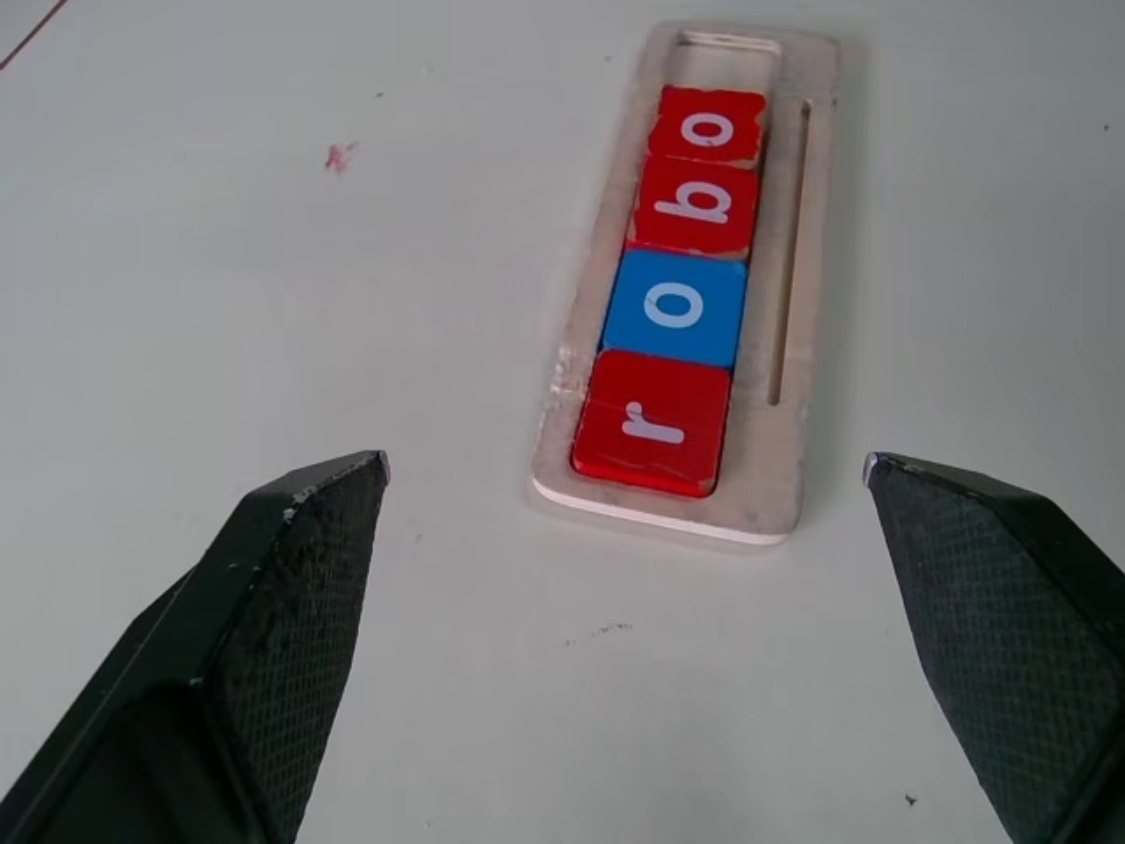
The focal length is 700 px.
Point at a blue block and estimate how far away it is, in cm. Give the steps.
Position in the image: (677, 303)
Edge pixels: (613, 295), (741, 316)
Span in the image = √((741 - 613)² + (316 - 295)²) = 130 px
True span ≈ 3.0 cm
Depth = focal length × true span / span in the image = 700 × 3.0 / 130 = 16.2 cm
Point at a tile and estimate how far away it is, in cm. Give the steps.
Position in the image: (654, 414)
Edge pixels: (583, 410), (721, 435)
Span in the image = √((721 - 583)² + (435 - 410)²) = 140 px
True span ≈ 3.0 cm
Depth = focal length × true span / span in the image = 700 × 3.0 / 140 = 15.0 cm
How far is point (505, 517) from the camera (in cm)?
15.4
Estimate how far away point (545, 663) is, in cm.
14.1
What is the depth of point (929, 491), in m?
0.087
